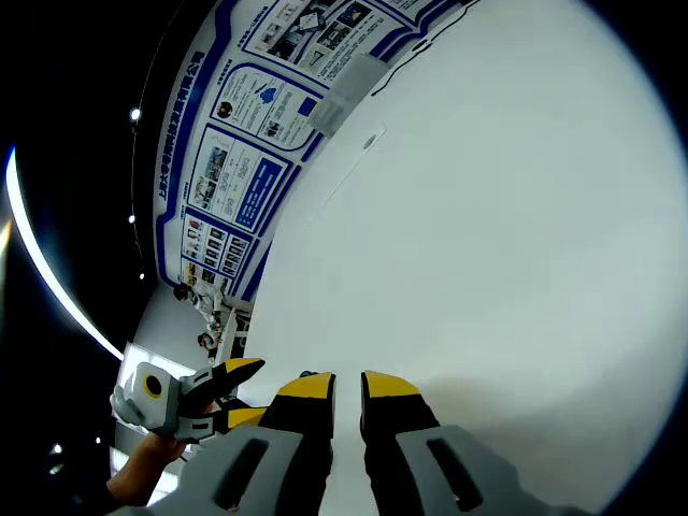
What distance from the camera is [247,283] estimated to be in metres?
3.541

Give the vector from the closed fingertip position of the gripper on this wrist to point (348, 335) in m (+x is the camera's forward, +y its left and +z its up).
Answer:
(0.091, 0.004, -0.007)

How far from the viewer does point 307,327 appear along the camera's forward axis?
1.011 feet

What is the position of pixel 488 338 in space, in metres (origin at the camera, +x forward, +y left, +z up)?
(0.102, -0.076, -0.039)

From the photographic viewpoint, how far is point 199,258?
3042 mm

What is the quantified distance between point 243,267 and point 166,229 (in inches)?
55.86

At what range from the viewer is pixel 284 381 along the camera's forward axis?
0.304 meters

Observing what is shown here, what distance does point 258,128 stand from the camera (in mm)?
1781

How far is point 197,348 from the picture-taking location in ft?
10.649

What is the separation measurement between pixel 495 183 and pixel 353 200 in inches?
9.69

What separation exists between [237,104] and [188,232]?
196.4 centimetres

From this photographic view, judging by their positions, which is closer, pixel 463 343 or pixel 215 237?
pixel 463 343

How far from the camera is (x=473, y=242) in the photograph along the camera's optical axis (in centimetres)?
13.5

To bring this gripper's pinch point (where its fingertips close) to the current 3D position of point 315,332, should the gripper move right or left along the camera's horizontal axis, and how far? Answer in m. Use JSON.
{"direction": "left", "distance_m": 0.046}

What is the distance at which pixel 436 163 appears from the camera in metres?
0.200

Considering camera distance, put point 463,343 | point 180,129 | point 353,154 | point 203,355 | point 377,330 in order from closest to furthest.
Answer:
1. point 463,343
2. point 377,330
3. point 353,154
4. point 180,129
5. point 203,355

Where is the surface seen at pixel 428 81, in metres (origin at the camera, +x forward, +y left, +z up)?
(0.301, -0.150, 0.347)

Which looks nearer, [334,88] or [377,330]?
[377,330]

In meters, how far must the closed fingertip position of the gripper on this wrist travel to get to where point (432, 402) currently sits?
0.052

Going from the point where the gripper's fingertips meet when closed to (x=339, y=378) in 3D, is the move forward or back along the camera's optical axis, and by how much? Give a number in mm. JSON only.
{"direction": "forward", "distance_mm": 74}

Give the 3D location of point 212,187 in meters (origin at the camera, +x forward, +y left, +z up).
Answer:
(2.211, 1.594, 0.920)

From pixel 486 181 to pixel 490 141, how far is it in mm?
46

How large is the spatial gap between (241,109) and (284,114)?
0.440 m

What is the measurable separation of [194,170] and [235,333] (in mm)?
1880

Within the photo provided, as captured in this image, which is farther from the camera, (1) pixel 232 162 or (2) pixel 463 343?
(1) pixel 232 162

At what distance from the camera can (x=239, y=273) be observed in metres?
3.349

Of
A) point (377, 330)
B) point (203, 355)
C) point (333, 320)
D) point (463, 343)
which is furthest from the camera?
point (203, 355)
